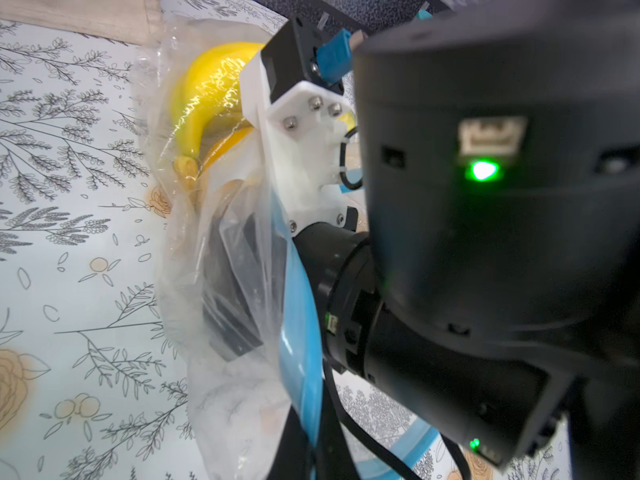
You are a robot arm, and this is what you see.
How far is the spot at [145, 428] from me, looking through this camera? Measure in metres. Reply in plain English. I'd say 0.151 m.
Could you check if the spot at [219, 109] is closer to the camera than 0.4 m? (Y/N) Y
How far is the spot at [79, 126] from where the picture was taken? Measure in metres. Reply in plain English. I'd say 0.195 m.
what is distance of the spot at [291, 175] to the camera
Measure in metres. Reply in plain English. It's 0.127 m away.
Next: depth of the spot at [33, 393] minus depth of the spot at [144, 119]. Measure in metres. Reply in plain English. Something like -0.091 m.
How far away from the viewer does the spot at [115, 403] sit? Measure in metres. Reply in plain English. That's 0.148 m.
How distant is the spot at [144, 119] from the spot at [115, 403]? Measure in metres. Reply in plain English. Just about 0.202 m.
